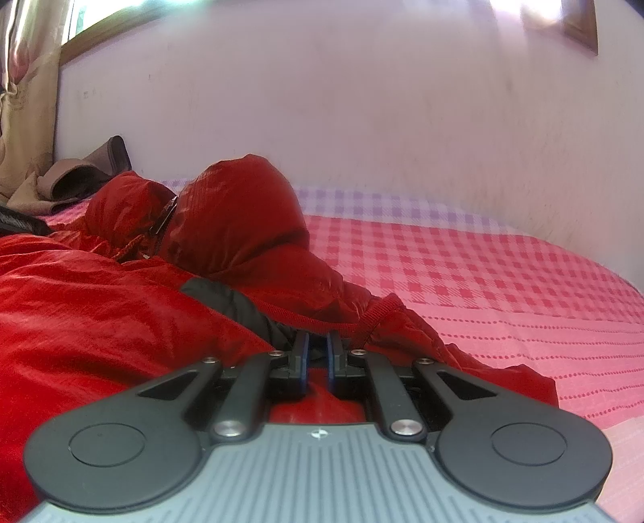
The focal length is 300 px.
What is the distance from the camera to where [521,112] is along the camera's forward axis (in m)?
0.286

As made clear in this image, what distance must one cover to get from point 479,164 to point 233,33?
1.322 feet

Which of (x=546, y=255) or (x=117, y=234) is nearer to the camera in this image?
(x=117, y=234)

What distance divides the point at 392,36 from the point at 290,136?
0.205 metres

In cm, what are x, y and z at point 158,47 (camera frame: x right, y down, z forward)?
(-28.4, -39.9, 37.5)

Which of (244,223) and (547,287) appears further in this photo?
(547,287)

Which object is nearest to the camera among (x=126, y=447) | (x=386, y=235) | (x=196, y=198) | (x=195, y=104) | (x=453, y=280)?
(x=126, y=447)

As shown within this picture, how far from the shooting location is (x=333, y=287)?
16.5 cm

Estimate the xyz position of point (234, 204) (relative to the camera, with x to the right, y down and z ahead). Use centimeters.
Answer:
(-5.2, -4.2, 18.5)

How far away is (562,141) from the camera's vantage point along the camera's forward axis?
0.278 meters

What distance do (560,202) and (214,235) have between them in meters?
0.425

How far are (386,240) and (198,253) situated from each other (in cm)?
21.3

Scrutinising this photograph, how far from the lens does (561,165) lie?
0.293 meters

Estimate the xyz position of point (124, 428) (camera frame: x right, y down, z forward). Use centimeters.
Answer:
(-4.3, 3.5, 5.2)

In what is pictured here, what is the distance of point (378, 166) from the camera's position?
0.385 metres

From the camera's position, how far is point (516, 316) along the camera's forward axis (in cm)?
24.9

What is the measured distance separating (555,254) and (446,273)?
0.203 metres

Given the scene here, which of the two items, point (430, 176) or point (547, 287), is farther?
point (430, 176)

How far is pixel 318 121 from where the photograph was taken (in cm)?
38.2

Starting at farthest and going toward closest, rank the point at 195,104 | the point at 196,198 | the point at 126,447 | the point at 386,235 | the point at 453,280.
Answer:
1. the point at 195,104
2. the point at 386,235
3. the point at 453,280
4. the point at 196,198
5. the point at 126,447

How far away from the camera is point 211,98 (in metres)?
0.406

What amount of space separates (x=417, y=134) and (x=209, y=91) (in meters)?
0.322

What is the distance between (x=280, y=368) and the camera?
94 mm
